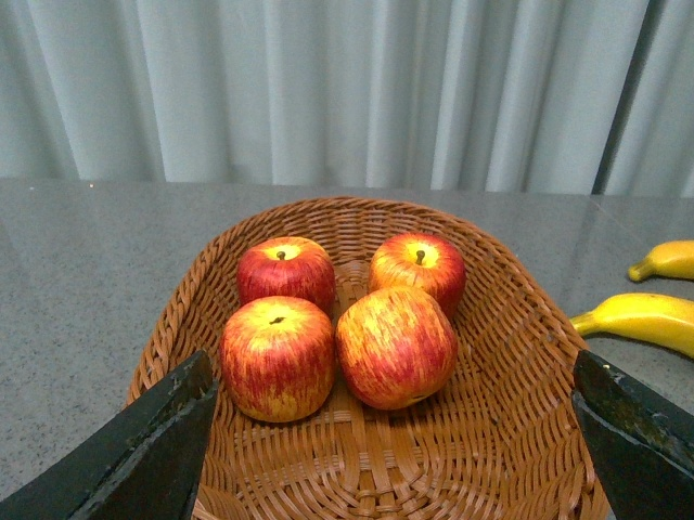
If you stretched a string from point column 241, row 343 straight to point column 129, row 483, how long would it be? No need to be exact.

~7 in

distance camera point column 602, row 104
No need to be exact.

Approximately 23 in.

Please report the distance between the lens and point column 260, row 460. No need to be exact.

Approximately 9 in.

